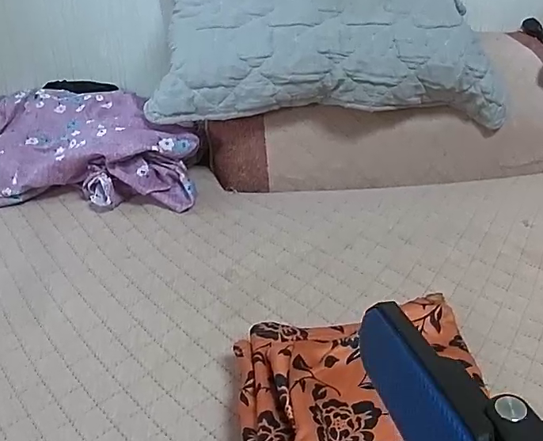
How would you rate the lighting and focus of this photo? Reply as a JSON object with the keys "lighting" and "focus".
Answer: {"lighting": "even and fairly bright", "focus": "slightly soft"}
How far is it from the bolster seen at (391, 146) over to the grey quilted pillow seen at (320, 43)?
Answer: That's roughly 225 millimetres.
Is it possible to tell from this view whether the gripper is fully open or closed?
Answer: No, only one blue and black finger-like part is clearly visible, so its opening can't be judged.
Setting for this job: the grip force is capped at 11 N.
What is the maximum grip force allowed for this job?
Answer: The grip force is capped at 11 N.
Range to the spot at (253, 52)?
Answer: The spot at (253, 52) sits about 763 millimetres away.
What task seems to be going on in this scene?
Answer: Folding or handling clothes
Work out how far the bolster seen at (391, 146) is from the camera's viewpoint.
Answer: Estimated at 856 millimetres.
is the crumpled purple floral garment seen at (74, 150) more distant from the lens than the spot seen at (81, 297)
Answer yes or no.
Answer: yes
